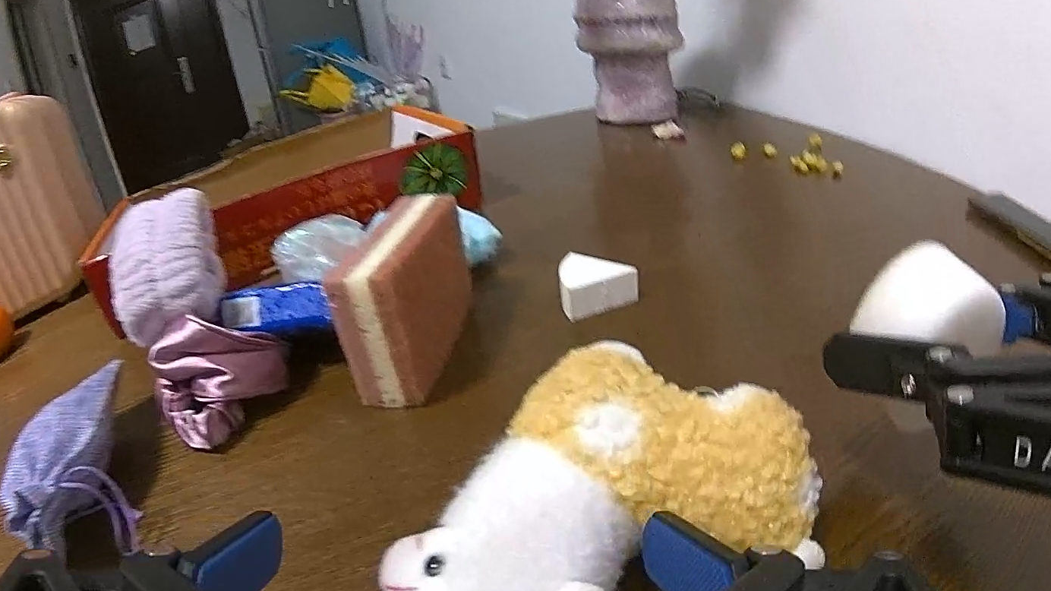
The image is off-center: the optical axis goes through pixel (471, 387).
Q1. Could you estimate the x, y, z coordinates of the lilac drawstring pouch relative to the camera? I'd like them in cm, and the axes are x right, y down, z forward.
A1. (-18.7, 3.6, 21.7)

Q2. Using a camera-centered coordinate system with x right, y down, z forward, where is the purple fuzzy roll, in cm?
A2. (-15.5, -5.8, 26.0)

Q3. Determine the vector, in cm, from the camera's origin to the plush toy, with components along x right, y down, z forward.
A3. (4.3, 2.8, 15.2)

